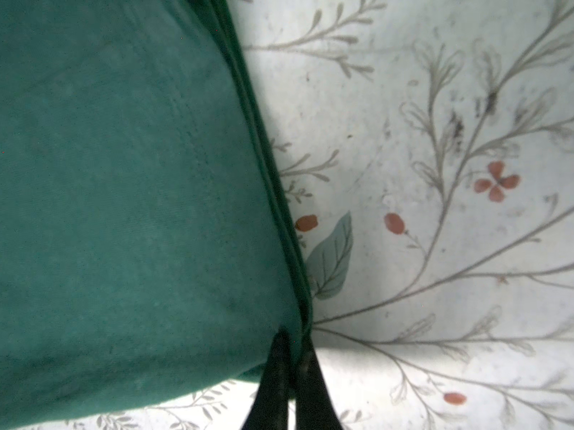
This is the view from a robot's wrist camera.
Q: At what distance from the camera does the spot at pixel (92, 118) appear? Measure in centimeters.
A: 8
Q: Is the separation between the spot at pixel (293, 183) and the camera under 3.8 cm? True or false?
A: False.
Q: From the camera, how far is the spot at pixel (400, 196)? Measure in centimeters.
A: 8
